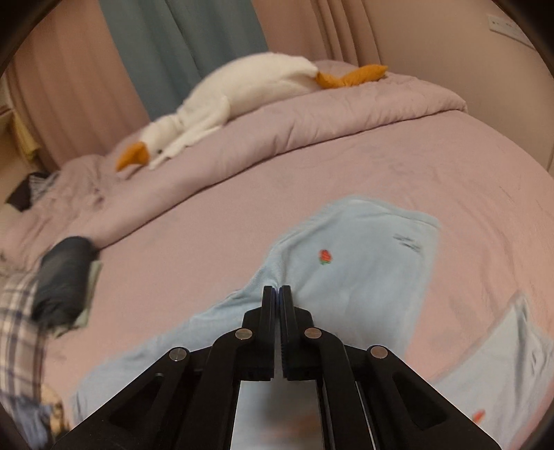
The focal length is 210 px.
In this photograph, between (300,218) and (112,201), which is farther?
(112,201)

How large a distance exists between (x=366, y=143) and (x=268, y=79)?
1.170ft

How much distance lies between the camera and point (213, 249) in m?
0.318

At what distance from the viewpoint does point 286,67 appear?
503 mm

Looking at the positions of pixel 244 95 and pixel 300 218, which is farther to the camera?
pixel 244 95

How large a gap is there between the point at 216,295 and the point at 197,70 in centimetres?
120.6

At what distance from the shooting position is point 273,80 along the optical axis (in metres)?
0.509

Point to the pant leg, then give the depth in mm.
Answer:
(363, 263), 206 mm

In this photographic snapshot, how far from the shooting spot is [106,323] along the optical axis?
27.6 centimetres

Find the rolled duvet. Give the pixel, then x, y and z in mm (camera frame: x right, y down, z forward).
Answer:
(311,127), at (80, -250, 440)

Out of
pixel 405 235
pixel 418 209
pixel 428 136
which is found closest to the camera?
pixel 405 235

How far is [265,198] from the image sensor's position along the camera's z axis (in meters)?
0.363

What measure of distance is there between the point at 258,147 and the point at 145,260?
33.4 centimetres

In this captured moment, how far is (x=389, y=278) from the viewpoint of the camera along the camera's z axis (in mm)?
194

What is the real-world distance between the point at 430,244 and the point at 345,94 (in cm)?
48.0

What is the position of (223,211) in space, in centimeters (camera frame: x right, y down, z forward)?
(-9.5, -4.5, 37.3)

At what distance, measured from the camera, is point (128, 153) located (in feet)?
1.713

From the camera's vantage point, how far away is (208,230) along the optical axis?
35.1cm

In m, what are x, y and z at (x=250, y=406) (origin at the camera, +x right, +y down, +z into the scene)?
(-0.025, 0.160, 0.155)
